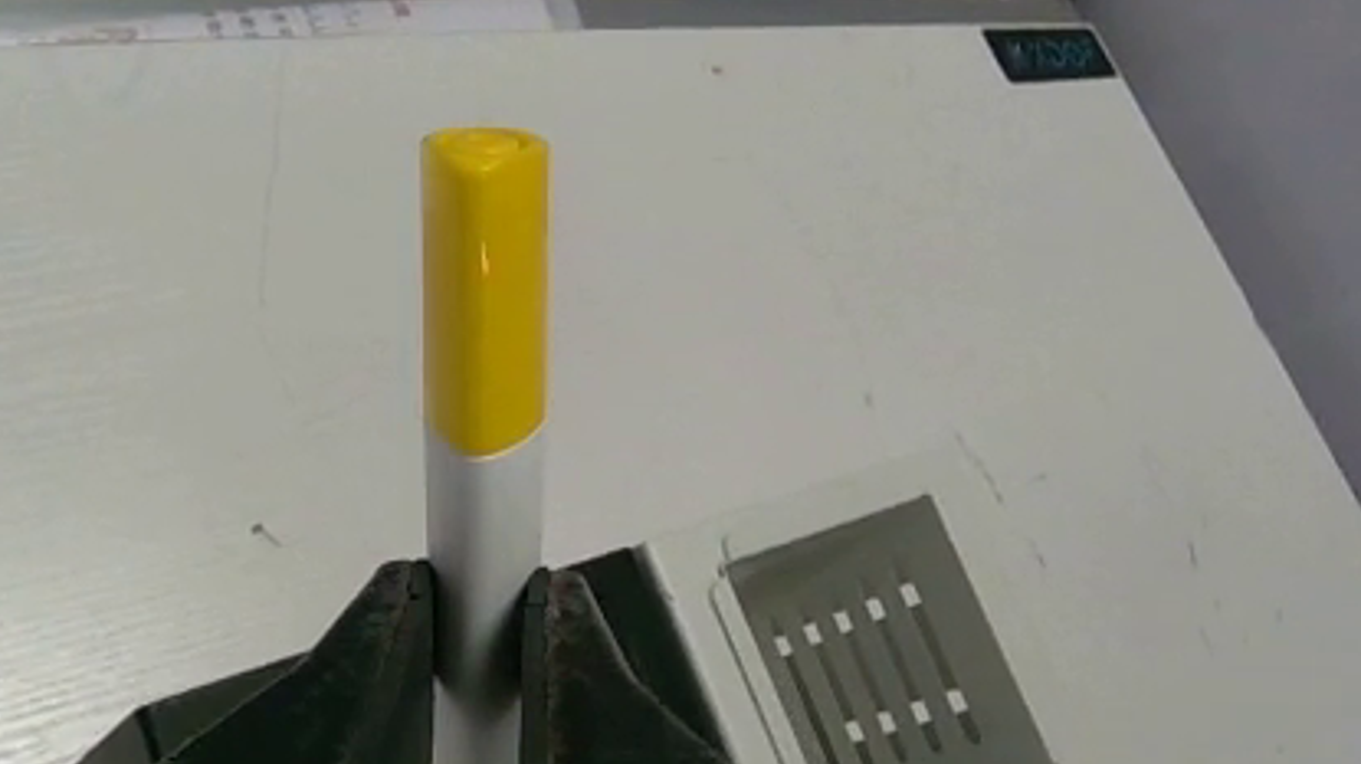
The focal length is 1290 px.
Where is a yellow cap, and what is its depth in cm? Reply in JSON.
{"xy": [483, 178], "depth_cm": 11.8}
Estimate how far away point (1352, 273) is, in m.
0.706
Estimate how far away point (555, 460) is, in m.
0.433
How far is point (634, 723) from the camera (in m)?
0.096
